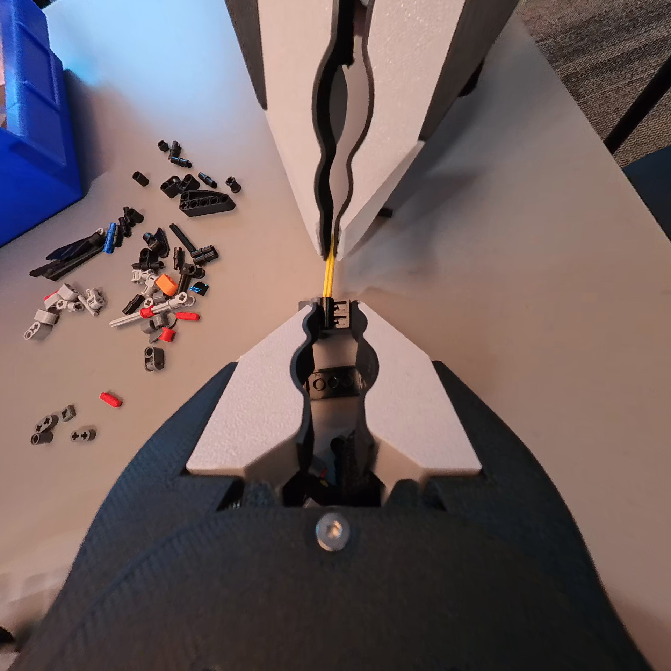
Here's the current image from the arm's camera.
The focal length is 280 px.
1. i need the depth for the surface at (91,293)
Its depth is about 0.200 metres.
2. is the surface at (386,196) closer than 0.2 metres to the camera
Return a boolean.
True
